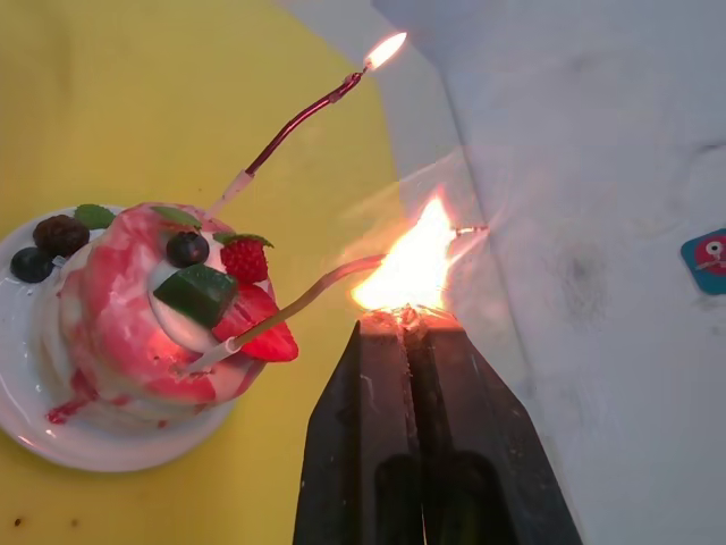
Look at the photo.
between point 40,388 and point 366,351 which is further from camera Point 40,388
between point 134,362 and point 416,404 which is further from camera Point 134,362
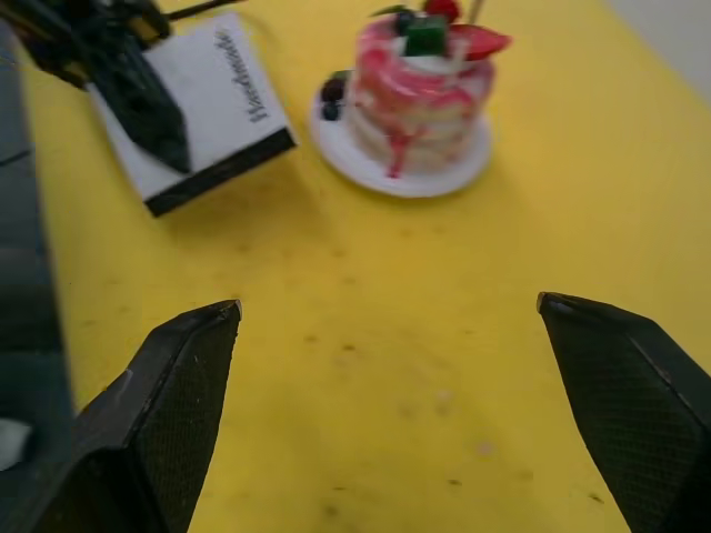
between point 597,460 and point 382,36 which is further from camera Point 382,36
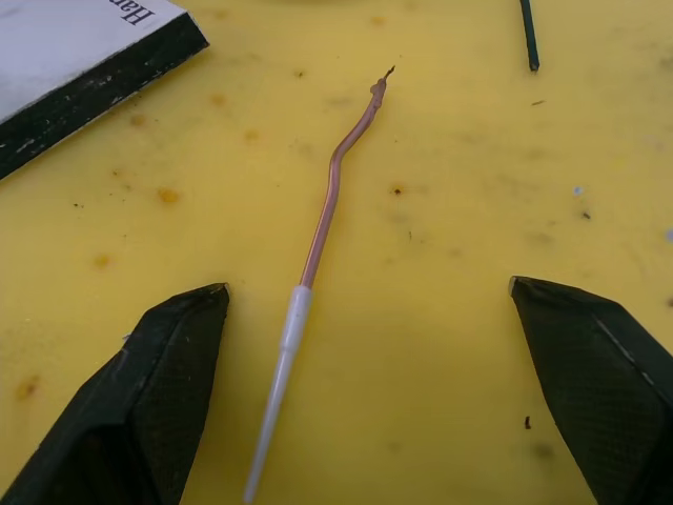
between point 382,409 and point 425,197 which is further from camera Point 425,197
